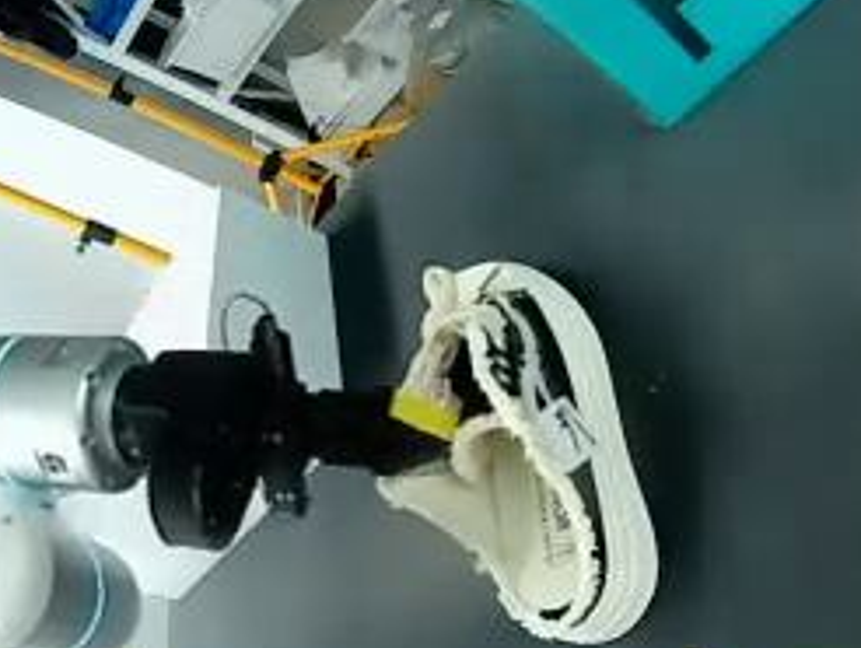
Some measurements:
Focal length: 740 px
[INFO] the shoe seen at x=516, y=411 depth (from camera): 0.35 metres
[INFO] width of the shoe seen at x=516, y=411 in scene: 0.13 metres
